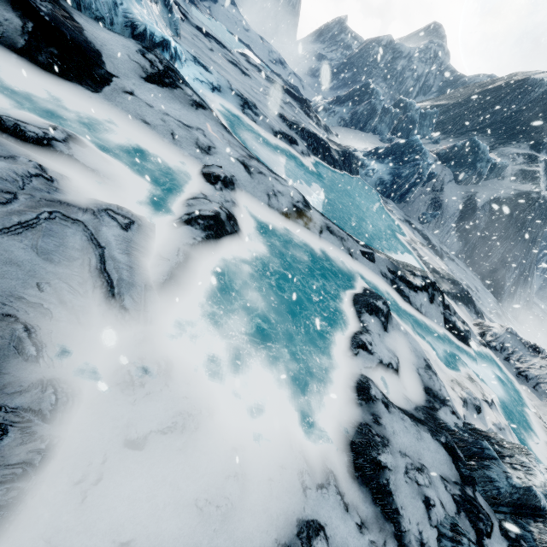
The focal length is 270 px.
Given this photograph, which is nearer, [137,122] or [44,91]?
[44,91]

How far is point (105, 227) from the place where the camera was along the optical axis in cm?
369

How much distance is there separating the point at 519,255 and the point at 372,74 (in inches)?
2511

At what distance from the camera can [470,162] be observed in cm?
3212

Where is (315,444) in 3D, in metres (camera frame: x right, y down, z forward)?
(0.59, 2.39, 3.84)

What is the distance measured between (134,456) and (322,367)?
3.47 metres

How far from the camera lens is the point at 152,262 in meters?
4.04

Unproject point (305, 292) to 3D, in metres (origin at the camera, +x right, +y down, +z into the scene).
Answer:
(0.78, 0.47, 6.65)

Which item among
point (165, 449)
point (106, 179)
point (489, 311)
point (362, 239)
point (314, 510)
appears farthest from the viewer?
point (489, 311)

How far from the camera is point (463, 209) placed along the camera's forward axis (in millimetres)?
30750

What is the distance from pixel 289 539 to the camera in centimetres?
270

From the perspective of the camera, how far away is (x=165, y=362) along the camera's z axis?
3.21 m

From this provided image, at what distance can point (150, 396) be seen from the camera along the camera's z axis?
2.85m

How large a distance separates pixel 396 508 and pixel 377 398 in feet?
5.15

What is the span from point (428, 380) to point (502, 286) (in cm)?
3171

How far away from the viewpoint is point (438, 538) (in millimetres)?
3426

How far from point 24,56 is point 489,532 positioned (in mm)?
10864

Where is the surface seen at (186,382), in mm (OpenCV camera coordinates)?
(-1023, 1285, 3225)

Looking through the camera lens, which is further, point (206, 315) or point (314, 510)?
point (206, 315)

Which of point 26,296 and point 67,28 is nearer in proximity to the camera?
point 26,296

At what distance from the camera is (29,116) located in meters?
4.39

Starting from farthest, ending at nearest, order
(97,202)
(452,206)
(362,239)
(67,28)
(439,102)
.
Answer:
(439,102) > (452,206) > (362,239) > (67,28) > (97,202)

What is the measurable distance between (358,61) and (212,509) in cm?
9408
